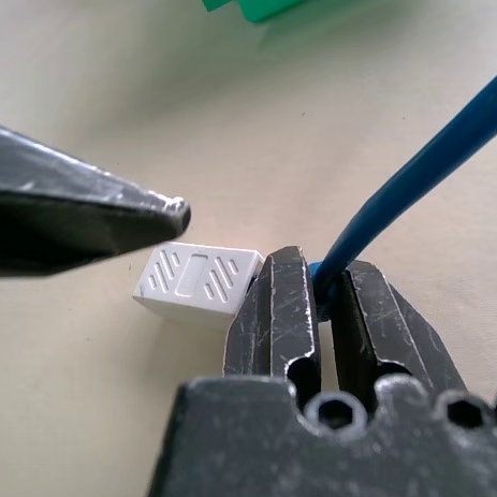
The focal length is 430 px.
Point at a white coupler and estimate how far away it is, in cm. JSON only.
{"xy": [199, 281], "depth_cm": 12.4}
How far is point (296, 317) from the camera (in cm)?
7.0
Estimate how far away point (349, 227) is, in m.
0.07
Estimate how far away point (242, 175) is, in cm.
16.0
